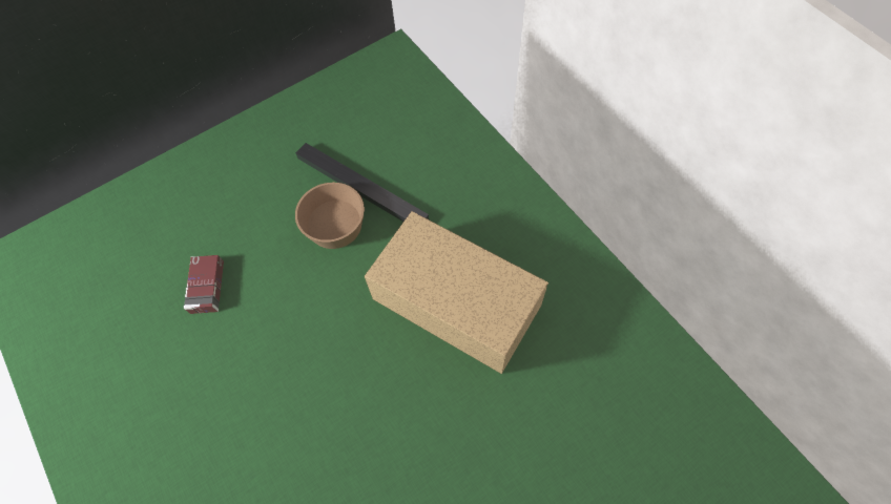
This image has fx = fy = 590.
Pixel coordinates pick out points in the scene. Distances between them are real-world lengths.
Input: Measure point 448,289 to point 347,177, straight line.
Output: roughly 0.261 m
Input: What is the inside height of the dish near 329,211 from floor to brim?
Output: roughly 0.031 m
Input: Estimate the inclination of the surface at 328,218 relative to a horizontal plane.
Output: roughly 0°
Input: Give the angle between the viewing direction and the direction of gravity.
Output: roughly 27°
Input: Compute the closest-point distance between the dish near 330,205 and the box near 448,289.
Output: roughly 0.065 m
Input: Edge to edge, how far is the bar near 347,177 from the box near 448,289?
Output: roughly 0.012 m
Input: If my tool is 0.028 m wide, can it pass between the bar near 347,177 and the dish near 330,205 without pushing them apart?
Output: no
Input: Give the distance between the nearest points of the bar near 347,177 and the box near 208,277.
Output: roughly 0.191 m
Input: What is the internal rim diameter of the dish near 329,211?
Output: roughly 0.089 m
